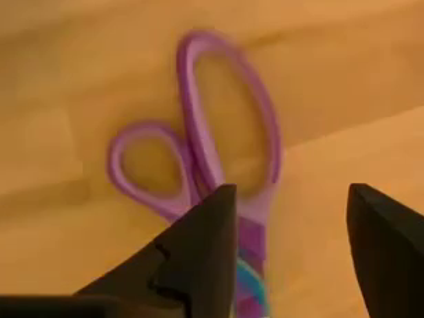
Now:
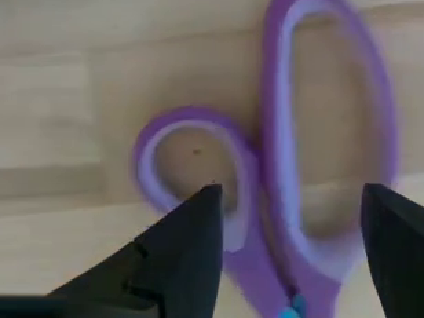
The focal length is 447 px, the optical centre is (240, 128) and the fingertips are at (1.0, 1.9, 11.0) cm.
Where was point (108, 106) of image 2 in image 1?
[83, 135]
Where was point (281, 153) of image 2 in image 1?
[203, 144]
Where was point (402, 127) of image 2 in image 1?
[280, 116]
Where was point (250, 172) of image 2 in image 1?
[186, 159]
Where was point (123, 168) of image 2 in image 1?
[101, 173]
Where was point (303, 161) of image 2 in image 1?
[219, 148]
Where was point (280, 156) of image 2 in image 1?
[200, 143]
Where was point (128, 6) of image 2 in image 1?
[87, 68]
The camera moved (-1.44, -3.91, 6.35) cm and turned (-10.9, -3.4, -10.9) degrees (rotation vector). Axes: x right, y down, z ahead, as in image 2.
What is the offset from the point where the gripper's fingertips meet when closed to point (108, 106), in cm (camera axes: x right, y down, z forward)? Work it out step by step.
In image 1: (83, 135)
Lens distortion: small
Corrected for the turn = (83, 135) rotated by (10.9, 3.4, 10.9) degrees = (119, 23)
Shift in y = 23 - 106 = -83 px
Pixels from centre = 23 - 128 = -105 px
Depth = (focal length × move down - pixels from centre × move ahead) / shift = (447 × (-3.91) - (-105) × 6.35) / (-83) = (-1747.77 - (-666.75)) / (-83) = -1081.02 / (-83) = 13.0 cm
Right of the camera = (x - centre x) × depth / focal length = (108 - 240) × 13.0 / 447 = -3.8 cm
Down from the camera = (y - centre y) × depth / focal length = (106 - 128) × 13.0 / 447 = -0.6 cm
From the fingertips = (right, down, depth) - fingertips = (-3.8, -0.6, 13.0) - (1.0, 1.9, 11.0) = (-4.8, -2.5, 2.0) cm
Between the fingers? no
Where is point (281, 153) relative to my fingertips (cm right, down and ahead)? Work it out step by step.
In image 1: (203, 144)
Lens distortion: small
Corrected for the turn = (203, 144) rotated by (10.9, 3.4, 10.9) degrees = (235, 54)
Shift in y = 54 - 153 = -99 px
Pixels from centre = 54 - 128 = -74 px
Depth = (focal length × move down - pixels from centre × move ahead) / shift = (447 × (-3.91) - (-74) × 6.35) / (-99) = (-1747.77 - (-469.9)) / (-99) = -1277.87 / (-99) = 12.9 cm
Right of the camera = (x - centre x) × depth / focal length = (281 - 240) × 12.9 / 447 = 1.2 cm
Down from the camera = (y - centre y) × depth / focal length = (153 - 128) × 12.9 / 447 = 0.7 cm
From the fingertips = (right, down, depth) - fingertips = (1.2, 0.7, 12.9) - (1.0, 1.9, 11.0) = (0.2, -1.2, 1.9) cm
Between the fingers? no
